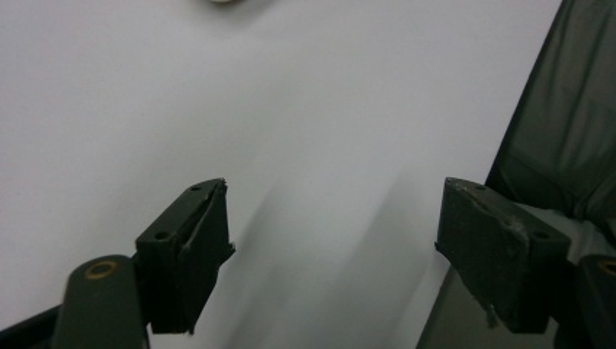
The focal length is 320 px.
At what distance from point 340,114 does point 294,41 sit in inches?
1.91

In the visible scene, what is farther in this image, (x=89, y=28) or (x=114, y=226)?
(x=89, y=28)

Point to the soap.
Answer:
[225,2]

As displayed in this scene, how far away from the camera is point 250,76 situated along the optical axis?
0.552 feet

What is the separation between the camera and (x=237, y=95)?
16.6 cm

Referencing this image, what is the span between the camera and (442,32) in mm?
173

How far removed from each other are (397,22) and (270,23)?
7.0 centimetres

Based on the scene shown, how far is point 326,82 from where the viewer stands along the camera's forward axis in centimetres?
16.8

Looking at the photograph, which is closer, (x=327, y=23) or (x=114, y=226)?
(x=114, y=226)

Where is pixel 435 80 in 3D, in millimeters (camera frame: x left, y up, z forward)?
(-68, 50, 168)

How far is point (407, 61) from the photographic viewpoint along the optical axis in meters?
0.170

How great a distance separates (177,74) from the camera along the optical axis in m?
0.169

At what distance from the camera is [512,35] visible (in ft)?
0.566

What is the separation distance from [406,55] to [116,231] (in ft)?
0.570

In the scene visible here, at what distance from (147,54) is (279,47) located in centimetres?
7.2

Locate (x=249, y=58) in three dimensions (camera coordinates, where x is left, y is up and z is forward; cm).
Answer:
(3.2, 6.3, 17.0)

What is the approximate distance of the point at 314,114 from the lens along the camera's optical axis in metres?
0.165
